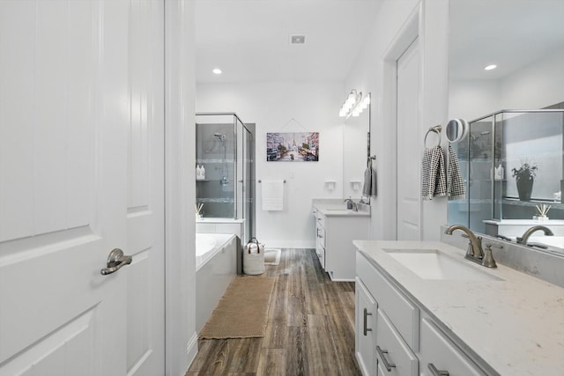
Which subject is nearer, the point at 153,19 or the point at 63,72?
the point at 63,72

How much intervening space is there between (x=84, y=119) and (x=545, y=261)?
5.02ft

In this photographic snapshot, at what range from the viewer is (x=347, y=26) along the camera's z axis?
2.88 metres

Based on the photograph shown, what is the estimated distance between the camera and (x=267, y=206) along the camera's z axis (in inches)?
169

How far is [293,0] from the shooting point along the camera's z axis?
2.47m

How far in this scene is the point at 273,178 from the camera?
14.4ft

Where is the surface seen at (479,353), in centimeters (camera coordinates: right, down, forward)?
(39, 32, 52)

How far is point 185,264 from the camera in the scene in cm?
151

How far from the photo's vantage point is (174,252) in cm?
144

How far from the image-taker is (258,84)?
438 cm

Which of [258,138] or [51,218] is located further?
[258,138]

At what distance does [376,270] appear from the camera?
119cm

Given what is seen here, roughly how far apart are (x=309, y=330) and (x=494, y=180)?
154cm

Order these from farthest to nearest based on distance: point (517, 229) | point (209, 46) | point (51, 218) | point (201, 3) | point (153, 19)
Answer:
1. point (209, 46)
2. point (201, 3)
3. point (153, 19)
4. point (517, 229)
5. point (51, 218)

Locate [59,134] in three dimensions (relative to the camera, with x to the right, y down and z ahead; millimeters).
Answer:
(-554, -134, 660)

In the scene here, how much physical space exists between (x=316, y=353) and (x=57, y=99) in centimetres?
184

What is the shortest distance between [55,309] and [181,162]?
934 mm

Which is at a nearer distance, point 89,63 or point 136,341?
point 89,63

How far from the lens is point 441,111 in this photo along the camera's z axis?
152cm

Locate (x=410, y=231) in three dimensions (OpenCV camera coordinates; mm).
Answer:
(1024, 345, 2117)

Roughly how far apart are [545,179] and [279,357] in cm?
163

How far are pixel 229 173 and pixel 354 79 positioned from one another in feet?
7.06

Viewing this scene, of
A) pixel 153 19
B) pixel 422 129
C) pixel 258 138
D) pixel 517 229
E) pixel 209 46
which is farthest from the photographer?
pixel 258 138
